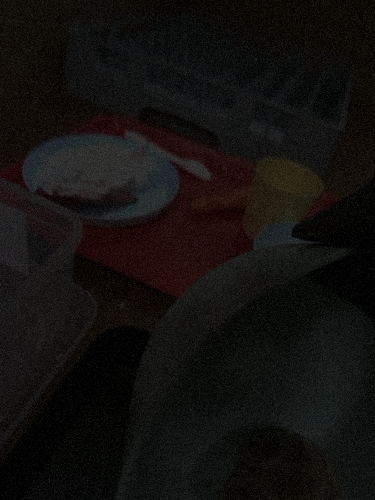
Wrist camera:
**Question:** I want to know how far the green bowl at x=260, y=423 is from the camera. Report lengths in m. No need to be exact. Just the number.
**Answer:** 0.14

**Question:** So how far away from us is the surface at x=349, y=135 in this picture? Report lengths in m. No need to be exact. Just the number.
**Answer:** 0.73

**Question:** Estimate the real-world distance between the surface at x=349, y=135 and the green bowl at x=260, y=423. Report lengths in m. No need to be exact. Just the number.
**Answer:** 0.75

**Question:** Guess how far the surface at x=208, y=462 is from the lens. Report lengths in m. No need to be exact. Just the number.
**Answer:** 0.13

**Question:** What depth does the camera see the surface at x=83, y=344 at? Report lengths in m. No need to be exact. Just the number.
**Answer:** 0.27

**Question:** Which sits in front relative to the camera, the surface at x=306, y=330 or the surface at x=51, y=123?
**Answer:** surface at x=306, y=330

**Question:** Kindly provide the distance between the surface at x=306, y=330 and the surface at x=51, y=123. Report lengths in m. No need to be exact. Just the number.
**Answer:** 0.51

